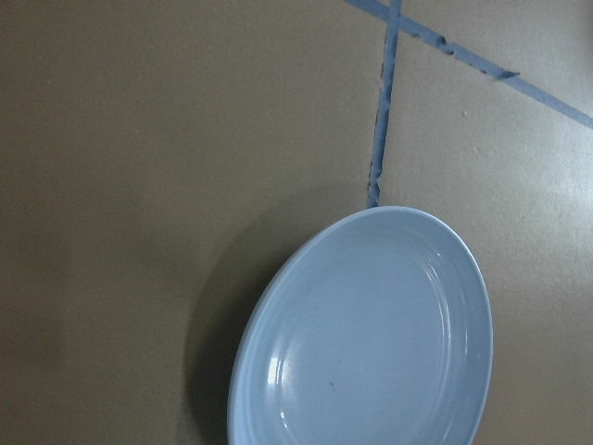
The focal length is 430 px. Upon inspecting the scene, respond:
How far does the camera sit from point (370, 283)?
26.5 cm

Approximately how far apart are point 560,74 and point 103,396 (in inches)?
16.96

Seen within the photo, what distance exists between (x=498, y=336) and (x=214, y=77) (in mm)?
299

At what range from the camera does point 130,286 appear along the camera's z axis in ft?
0.635

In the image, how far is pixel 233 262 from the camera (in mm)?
220

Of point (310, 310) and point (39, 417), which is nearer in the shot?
point (39, 417)

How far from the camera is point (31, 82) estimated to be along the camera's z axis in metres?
0.169

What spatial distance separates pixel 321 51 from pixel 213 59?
2.60 inches

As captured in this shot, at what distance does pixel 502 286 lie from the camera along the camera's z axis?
13.89 inches

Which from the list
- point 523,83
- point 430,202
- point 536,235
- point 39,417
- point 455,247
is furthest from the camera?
point 536,235

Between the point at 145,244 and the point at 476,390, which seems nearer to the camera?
the point at 145,244

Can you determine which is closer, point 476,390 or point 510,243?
point 476,390

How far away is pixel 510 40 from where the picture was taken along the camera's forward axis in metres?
0.341

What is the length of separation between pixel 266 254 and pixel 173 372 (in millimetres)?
74

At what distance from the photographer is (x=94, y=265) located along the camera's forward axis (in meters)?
0.185

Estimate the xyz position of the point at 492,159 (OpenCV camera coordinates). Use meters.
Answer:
(0.152, -0.051, 0.335)

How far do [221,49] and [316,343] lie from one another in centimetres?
16.4

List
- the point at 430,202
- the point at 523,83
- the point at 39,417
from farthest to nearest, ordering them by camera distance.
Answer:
the point at 523,83 → the point at 430,202 → the point at 39,417

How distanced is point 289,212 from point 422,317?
12.6 centimetres

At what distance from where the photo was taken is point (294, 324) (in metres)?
0.236

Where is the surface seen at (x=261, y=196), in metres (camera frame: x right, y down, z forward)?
(-0.019, -0.015, 0.227)

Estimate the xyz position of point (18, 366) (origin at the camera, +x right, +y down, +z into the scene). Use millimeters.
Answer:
(-111, 57, 171)

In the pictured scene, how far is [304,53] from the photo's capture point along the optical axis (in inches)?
9.33
